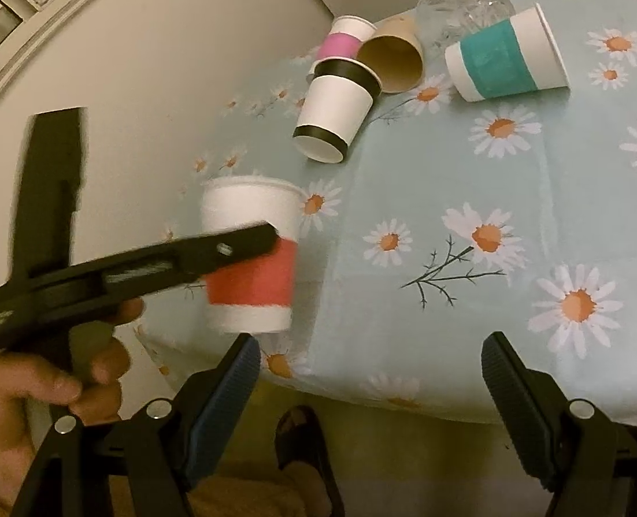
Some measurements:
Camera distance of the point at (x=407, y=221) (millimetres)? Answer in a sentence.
The z-distance from the camera to the point at (x=407, y=221) is 261 mm.

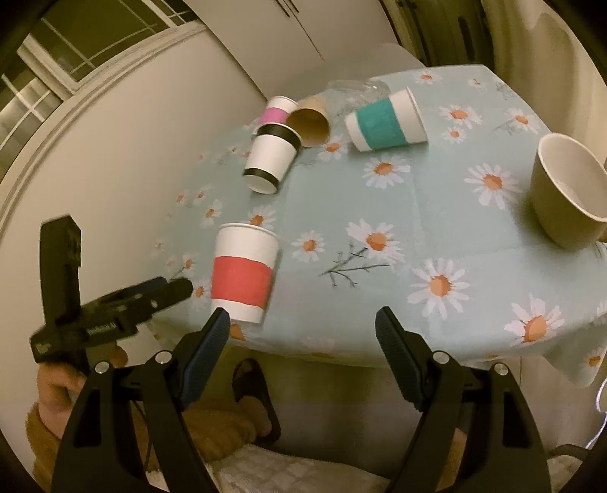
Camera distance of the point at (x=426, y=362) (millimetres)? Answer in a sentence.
The z-distance from the camera to the point at (x=426, y=362) is 71 mm.

